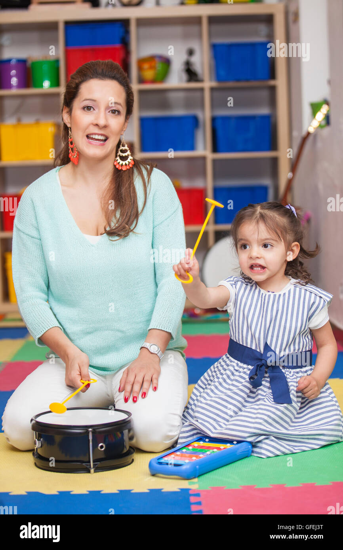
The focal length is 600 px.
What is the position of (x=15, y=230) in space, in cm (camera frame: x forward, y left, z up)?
(156, 41, 12)

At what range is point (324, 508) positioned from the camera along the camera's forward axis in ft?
3.45

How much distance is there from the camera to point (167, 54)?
3.90 meters

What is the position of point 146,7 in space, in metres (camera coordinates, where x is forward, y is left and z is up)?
(3.59, 0.15, 1.61)

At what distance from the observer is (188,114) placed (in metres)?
3.78

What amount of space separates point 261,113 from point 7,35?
173 cm

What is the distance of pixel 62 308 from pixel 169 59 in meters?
2.67

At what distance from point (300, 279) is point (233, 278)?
17cm

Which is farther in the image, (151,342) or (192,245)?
(192,245)

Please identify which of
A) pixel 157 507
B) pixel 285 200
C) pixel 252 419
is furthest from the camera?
pixel 285 200

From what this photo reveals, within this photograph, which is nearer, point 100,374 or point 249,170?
point 100,374

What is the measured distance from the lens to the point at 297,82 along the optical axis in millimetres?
3396

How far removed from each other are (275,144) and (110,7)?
1.35m

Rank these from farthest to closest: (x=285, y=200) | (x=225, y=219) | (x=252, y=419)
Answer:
(x=225, y=219) > (x=285, y=200) > (x=252, y=419)

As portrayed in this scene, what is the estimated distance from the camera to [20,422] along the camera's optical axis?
1357 mm

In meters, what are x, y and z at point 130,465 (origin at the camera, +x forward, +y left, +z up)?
(1.29, 0.09, -0.41)

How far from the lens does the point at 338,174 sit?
2578 mm

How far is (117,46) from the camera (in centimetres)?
351

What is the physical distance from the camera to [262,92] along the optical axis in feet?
12.7

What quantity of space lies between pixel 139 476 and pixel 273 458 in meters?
0.31

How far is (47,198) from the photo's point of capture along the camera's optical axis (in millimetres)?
1523

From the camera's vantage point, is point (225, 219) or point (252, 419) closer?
point (252, 419)

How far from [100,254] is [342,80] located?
1592 millimetres
